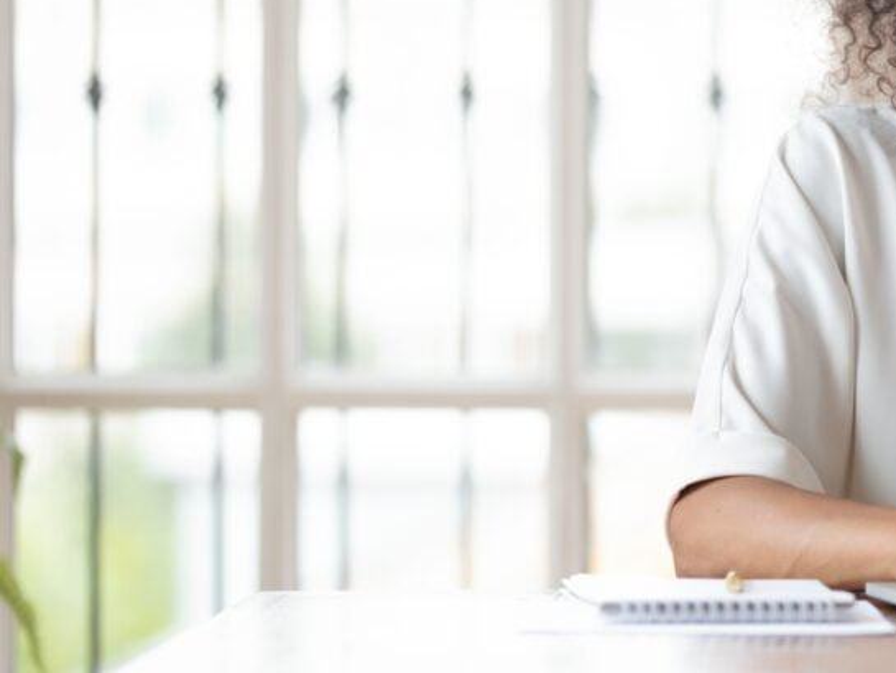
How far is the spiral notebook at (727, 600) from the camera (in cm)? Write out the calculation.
Edges: (567, 596), (858, 602)
Actual span ≈ 16.5 cm
Span in the image = √((858 − 567)² + (602 − 596)²) = 291 px
Focal length ≈ 3710 px
Depth = focal length × actual span / span in the image = 3710 × 16.5 / 291 = 210.4 cm
